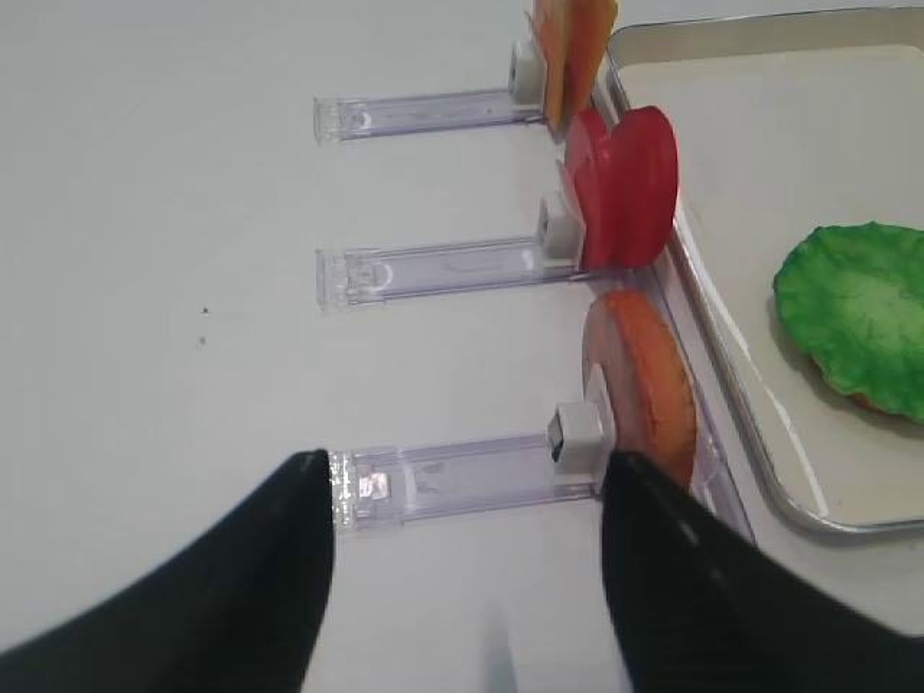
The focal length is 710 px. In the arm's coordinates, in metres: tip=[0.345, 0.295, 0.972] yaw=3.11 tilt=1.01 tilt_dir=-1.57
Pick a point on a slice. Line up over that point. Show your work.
Slice: at (848, 289)
Going straight down, the gripper lands at: (491, 685)
Gap right in the image ≈ 0.188 m
Gap up in the image ≈ 0.178 m
Image right, in the arm's axes = (cos(yaw), sin(yaw)) = (cos(3.11), sin(3.11)) = (-1.000, 0.032)
Image up, in the arm's axes = (-sin(yaw), cos(yaw)) = (-0.032, -1.000)
Move = gap right × image right + gap up × image up = 0.188 × (-1.000, 0.032) + 0.178 × (-0.032, -1.000) = (-0.194, -0.172) m
Target = tip + move = (0.345, 0.295) + (-0.194, -0.172) = (0.151, 0.123) m
Length of the move = √((-0.194)² + (-0.172)²) = 0.259 m
Lined up already (within 0.02 m)? 0.259 ≥ 0.02, so no
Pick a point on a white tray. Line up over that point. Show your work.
White tray: at (794, 111)
Going straight down, the gripper lands at: (491, 685)
Gap right in the image ≈ 0.210 m
Gap up in the image ≈ 0.337 m
Image right, in the arm's axes = (cos(yaw), sin(yaw)) = (cos(3.11), sin(3.11)) = (-1.000, 0.032)
Image up, in the arm's axes = (-sin(yaw), cos(yaw)) = (-0.032, -1.000)
Move = gap right × image right + gap up × image up = 0.210 × (-1.000, 0.032) + 0.337 × (-0.032, -1.000) = (-0.221, -0.330) m
Target = tip + move = (0.345, 0.295) + (-0.221, -0.330) = (0.124, -0.035) m
Length of the move = √((-0.221)² + (-0.330)²) = 0.397 m
Lined up already (within 0.02 m)? 0.397 ≥ 0.02, so no
